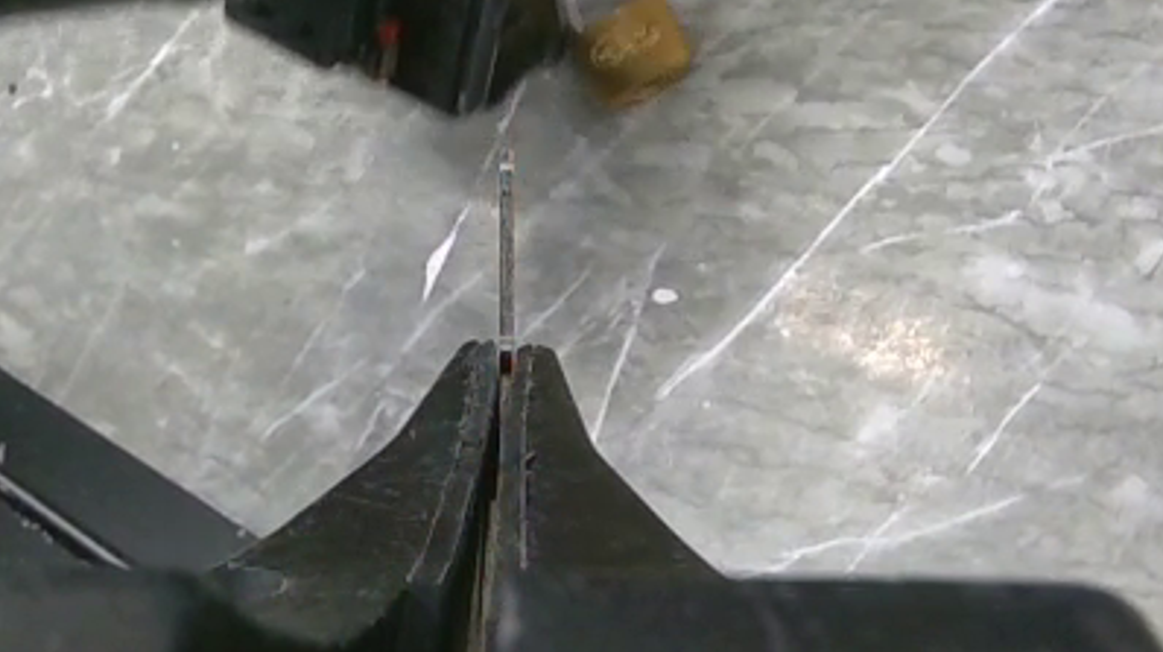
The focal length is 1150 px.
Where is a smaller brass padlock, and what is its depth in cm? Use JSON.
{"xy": [632, 48], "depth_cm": 38.8}
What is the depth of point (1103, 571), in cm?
29.5
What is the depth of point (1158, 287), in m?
0.31
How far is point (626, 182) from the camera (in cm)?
39.0
